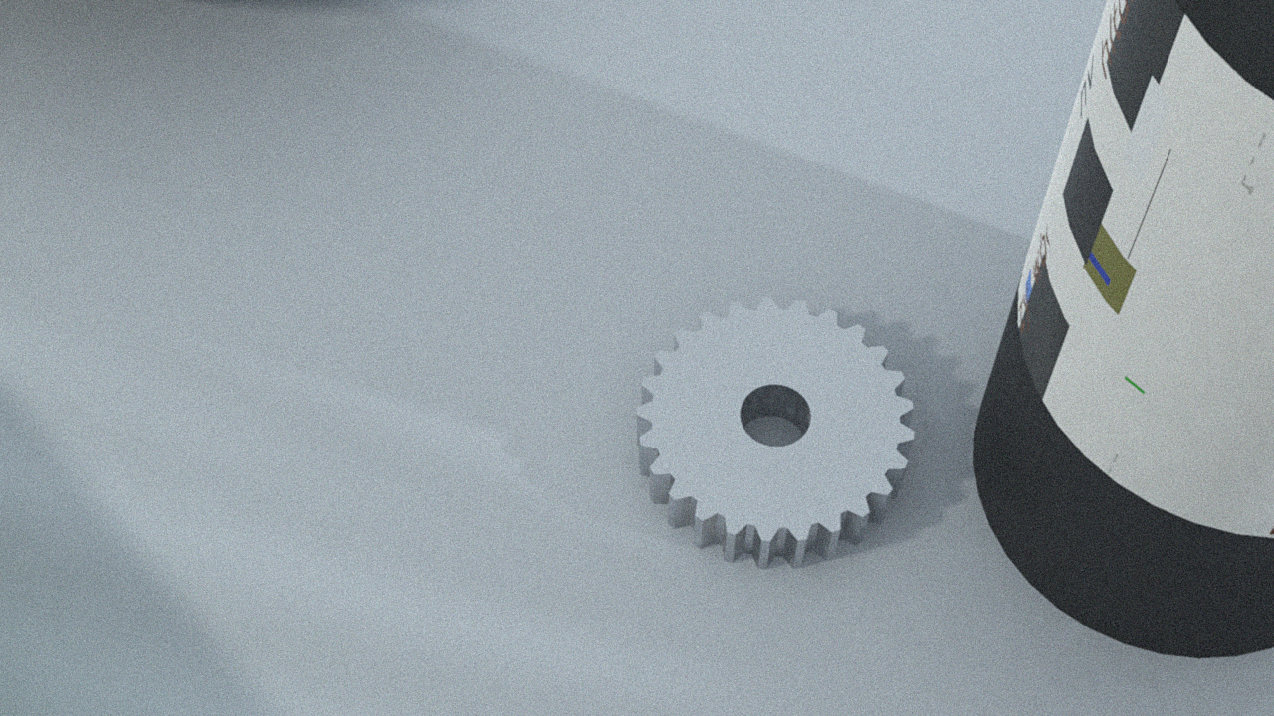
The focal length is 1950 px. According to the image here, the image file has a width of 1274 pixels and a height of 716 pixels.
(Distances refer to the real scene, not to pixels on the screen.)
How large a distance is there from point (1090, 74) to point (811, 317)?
0.083 m

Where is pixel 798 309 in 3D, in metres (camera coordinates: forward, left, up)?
(0.291, -0.024, 0.007)

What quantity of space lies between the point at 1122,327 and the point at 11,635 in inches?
6.27

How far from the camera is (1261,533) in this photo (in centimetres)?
23.8

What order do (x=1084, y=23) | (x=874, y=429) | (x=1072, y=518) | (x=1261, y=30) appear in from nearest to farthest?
(x=1261, y=30) < (x=1072, y=518) < (x=874, y=429) < (x=1084, y=23)

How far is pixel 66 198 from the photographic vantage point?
1.028 ft

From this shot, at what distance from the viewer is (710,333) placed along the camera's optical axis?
289mm

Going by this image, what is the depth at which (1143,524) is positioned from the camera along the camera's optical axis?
246 millimetres

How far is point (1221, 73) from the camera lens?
182 mm

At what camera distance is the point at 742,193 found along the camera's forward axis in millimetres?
314

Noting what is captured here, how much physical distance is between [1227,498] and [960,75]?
0.375 feet

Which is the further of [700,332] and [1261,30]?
[700,332]

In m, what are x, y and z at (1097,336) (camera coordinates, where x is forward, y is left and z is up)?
(0.227, -0.054, 0.002)

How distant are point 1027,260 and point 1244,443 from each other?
4.2cm

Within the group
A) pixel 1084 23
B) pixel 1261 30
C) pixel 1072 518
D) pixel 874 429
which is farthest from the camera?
pixel 1084 23

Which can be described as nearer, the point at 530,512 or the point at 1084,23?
the point at 530,512

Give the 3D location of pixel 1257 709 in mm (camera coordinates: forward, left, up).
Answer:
(270, -86, -49)

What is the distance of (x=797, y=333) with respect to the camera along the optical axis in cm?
28.9

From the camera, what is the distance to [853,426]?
0.922 ft

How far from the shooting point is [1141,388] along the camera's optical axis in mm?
225

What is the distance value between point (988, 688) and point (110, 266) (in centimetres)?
15.0

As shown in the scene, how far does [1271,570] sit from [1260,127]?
84 millimetres
